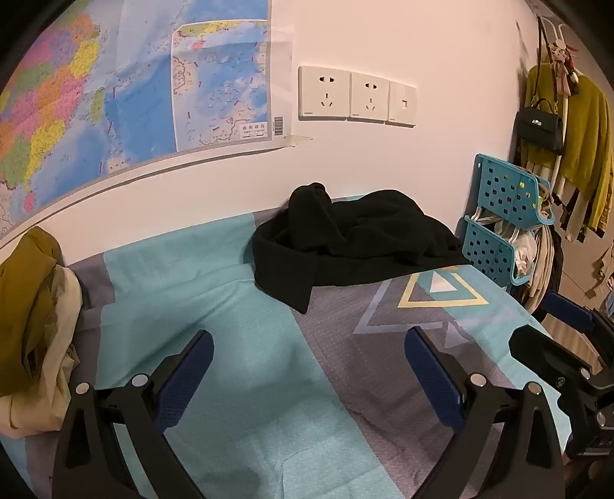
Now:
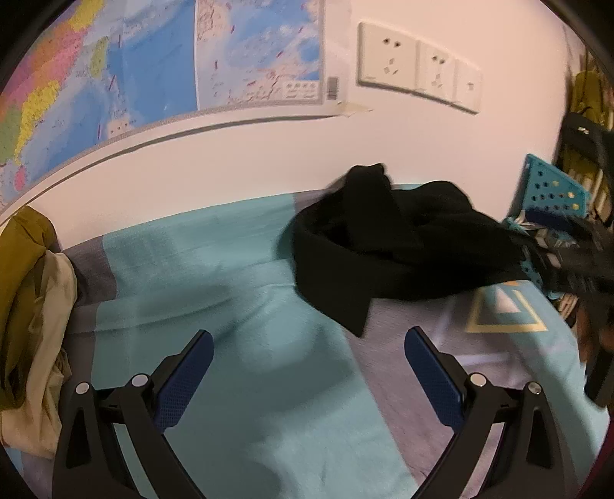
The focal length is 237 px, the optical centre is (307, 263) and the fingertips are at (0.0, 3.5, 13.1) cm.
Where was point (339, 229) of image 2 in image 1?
[286, 236]
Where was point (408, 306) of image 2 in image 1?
[345, 290]
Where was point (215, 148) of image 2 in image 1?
[192, 181]
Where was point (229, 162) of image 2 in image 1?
[203, 191]
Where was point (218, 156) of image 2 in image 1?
[195, 187]
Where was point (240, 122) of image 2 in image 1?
[209, 159]
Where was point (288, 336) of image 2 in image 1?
[249, 316]
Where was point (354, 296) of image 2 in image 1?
[299, 284]
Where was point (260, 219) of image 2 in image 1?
[228, 234]
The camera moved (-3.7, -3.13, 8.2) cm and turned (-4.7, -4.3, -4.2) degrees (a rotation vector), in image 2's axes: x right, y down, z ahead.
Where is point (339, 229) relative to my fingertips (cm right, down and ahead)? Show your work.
Match in image 1: (286, 236)
Lens distortion: small
With the camera's turn undone = (286, 236) rotated by (4.7, 4.3, 4.2) degrees = (306, 215)
Shift in x = 306 - 339 = -33 px
Pixels from centre = 306 - 307 = -1 px
Depth = (focal length × move right - pixels from centre × move ahead) / shift = (237 × (-3.7) - (-1) × 8.2) / (-33) = (-876.9 - (-8.2)) / (-33) = -868.7 / (-33) = 26.3 cm
Right of the camera = (x - centre x) × depth / focal length = (339 - 307) × 26.3 / 237 = 3.6 cm
Down from the camera = (y - centre y) × depth / focal length = (229 - 263) × 26.3 / 237 = -3.8 cm
Offset = (right, down, depth) - fingertips = (3.6, -3.8, 26.3) - (0.0, 3.5, 13.1) = (3.6, -7.3, 13.2) cm
Would the fingertips close on that exact spot? no
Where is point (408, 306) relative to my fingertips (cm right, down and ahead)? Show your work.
Match in image 1: (345, 290)
Lens distortion: too large to triangulate
Depth ≈ 23.9 cm
Right of the camera ≈ 11.1 cm
Down from the camera ≈ 4.7 cm
Offset = (right, down, depth) - fingertips = (11.1, 4.7, 23.9) - (0.0, 3.5, 13.1) = (11.1, 1.2, 10.8) cm
Would the fingertips close on that exact spot? no
